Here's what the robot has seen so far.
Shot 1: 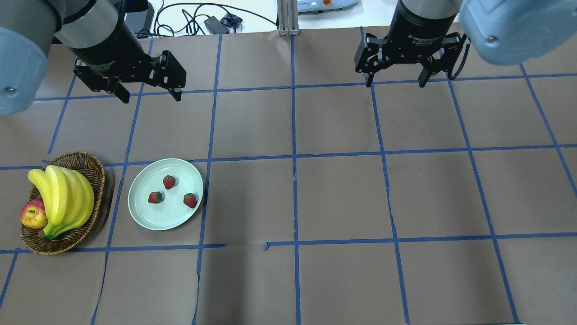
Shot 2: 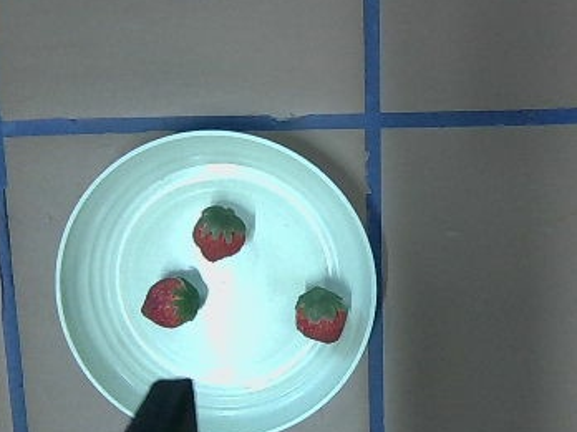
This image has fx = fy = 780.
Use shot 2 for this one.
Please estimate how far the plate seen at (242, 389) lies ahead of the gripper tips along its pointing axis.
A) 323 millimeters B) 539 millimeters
A)
